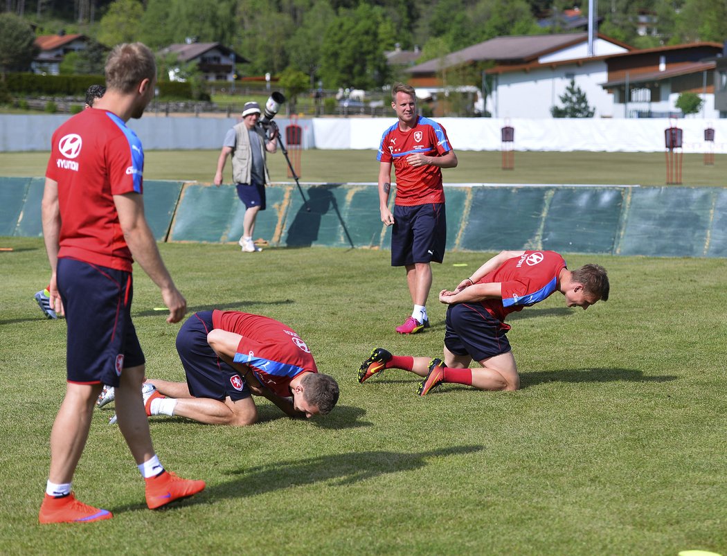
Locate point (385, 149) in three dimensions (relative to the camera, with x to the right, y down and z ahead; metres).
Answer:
(0.21, -1.22, 9.30)

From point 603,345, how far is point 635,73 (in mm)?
69080

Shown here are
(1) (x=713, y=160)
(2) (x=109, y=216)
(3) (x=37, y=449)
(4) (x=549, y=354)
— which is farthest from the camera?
(1) (x=713, y=160)

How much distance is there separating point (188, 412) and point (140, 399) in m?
1.42

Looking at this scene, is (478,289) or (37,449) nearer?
(37,449)

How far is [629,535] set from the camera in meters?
4.11

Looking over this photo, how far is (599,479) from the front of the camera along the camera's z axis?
189 inches

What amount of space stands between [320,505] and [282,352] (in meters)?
1.06

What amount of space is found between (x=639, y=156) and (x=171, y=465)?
3783cm

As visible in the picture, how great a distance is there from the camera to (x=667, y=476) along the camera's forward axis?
4.84m

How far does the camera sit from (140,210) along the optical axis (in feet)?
13.2

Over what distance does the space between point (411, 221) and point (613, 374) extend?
2.79 m

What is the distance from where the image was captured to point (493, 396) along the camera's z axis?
6.47 m

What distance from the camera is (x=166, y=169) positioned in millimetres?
30016

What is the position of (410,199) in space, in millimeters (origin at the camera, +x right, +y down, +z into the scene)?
(441, -735, 9148)

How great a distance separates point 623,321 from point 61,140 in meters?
6.11

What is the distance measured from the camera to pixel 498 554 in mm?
3914

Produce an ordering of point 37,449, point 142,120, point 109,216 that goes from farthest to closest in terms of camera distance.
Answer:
1. point 142,120
2. point 37,449
3. point 109,216

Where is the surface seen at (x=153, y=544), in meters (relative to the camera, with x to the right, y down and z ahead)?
(-0.86, 1.10, 4.04)

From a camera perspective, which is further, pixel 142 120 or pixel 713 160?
pixel 142 120

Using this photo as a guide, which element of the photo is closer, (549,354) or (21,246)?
(549,354)

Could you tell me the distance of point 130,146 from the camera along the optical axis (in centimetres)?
398

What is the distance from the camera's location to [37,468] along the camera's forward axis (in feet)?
16.4
